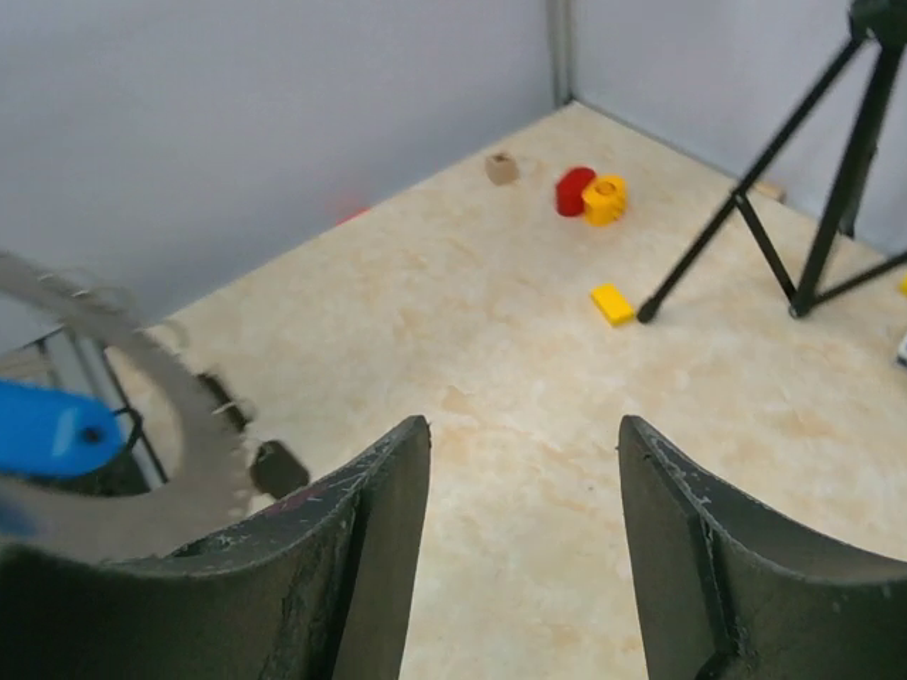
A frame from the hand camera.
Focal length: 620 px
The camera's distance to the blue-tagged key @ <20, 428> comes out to 0.139 m.
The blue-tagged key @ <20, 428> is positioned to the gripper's left.
